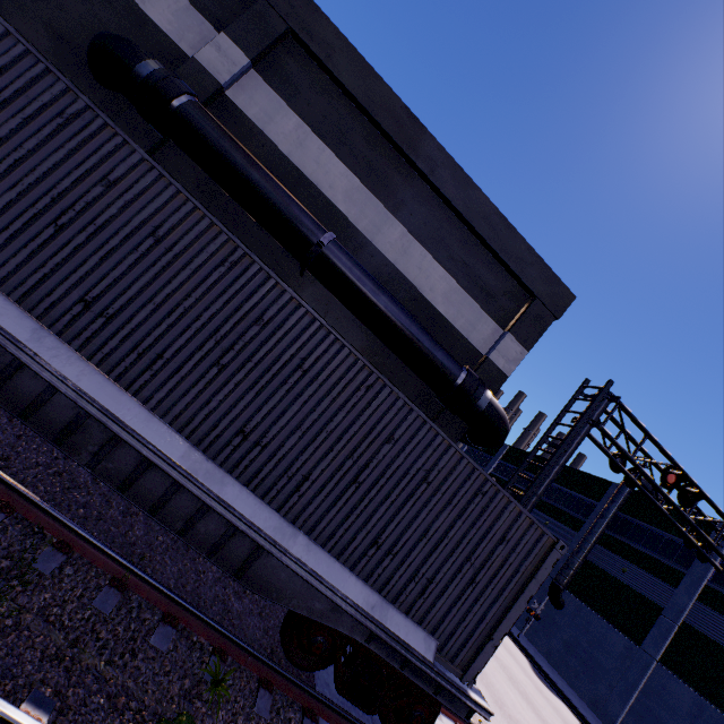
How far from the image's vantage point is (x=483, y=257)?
36.0ft

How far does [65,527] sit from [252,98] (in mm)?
10277

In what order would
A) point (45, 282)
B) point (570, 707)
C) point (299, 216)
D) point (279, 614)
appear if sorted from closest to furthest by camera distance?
point (45, 282), point (279, 614), point (299, 216), point (570, 707)

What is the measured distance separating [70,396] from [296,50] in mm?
10496

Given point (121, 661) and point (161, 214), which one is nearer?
point (121, 661)

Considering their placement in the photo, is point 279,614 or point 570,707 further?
point 570,707

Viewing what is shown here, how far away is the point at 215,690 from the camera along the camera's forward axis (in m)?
4.22

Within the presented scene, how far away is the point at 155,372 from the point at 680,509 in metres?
14.0

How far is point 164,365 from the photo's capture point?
467cm

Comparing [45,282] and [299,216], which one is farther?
[299,216]

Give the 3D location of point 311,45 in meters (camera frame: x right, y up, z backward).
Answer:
(-1.33, 8.35, -9.56)

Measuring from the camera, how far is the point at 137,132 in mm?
8680

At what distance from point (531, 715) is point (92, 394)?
18.3 meters

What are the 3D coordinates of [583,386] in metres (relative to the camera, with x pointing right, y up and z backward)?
(6.60, -0.73, -10.80)

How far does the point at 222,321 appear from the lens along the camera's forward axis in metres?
4.84

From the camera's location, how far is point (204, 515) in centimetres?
465

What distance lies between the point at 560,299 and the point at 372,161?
23.1 ft

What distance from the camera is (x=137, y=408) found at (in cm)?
452

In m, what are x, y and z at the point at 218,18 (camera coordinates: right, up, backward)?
(-3.68, 8.82, -9.30)

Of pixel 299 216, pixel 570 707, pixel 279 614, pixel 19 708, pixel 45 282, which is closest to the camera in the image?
pixel 19 708

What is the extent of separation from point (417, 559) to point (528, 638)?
3222 cm

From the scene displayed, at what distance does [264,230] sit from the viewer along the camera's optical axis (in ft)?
31.3

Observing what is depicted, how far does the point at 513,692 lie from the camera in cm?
1414
